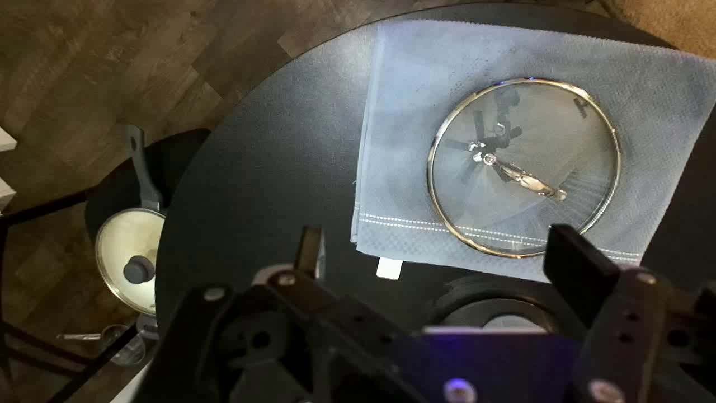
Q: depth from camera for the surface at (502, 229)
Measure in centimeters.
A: 59.3 cm.
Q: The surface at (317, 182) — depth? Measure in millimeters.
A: Looks like 616 mm.
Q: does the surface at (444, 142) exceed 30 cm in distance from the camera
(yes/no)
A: Yes
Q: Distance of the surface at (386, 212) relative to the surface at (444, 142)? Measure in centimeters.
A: Roughly 13.2 cm.
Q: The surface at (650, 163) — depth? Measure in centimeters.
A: Close to 53.2 cm.
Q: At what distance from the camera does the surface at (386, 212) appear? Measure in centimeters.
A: The surface at (386, 212) sits about 61.1 cm away.
